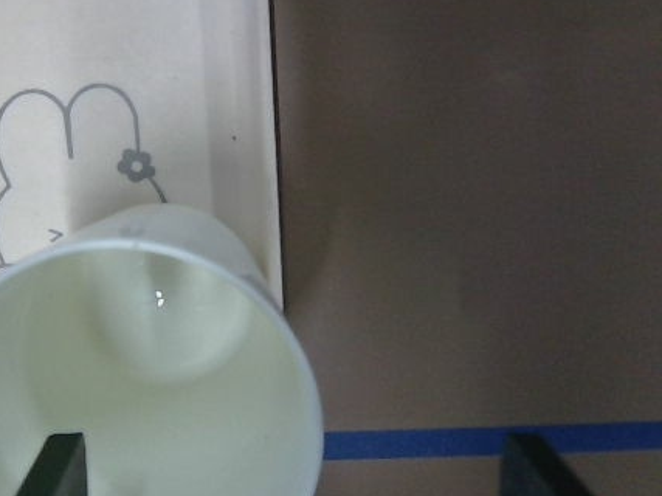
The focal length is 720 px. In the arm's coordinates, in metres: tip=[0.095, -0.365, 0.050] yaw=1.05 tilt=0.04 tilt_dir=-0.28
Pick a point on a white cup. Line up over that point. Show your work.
White cup: pixel (140, 337)
Spot straight below the gripper: (301, 451)
Offset right in the image ≈ -0.045 m
Offset up in the image ≈ 0.006 m
Image right, in the arm's axes = (cos(yaw), sin(yaw)) = (cos(1.05), sin(1.05)) = (0.498, 0.867)
Image up, in the arm's axes = (-sin(yaw), cos(yaw)) = (-0.867, 0.498)
Move = offset right × image right + offset up × image up = -0.045 × (0.498, 0.867) + 0.006 × (-0.867, 0.498) = (-0.028, -0.036) m
Goal = tip + move = (0.095, -0.365) + (-0.028, -0.036) = (0.067, -0.401) m
Length of the move = √((-0.028)² + (-0.036)²) = 0.046 m
Lined up before moving (within 0.02 m)? 0.046 ≥ 0.02, so no
